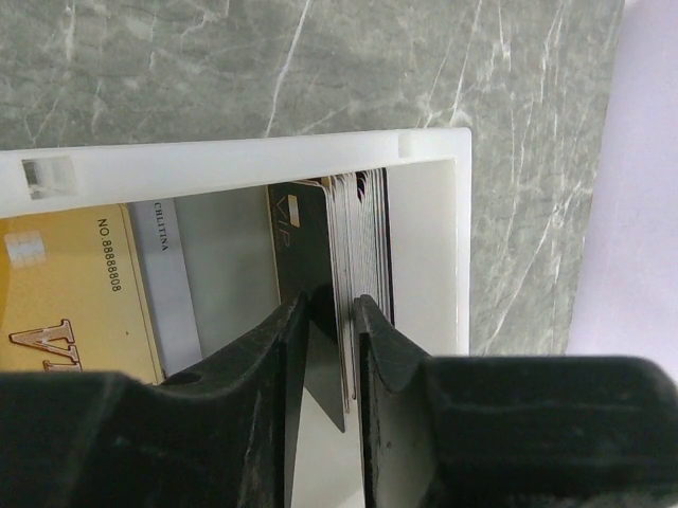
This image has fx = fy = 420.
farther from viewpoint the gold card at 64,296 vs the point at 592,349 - The point at 592,349
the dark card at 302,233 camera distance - 14cm
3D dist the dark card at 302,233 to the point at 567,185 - 34cm
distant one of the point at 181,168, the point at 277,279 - The point at 277,279
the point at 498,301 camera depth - 34cm
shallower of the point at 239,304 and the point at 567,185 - The point at 239,304
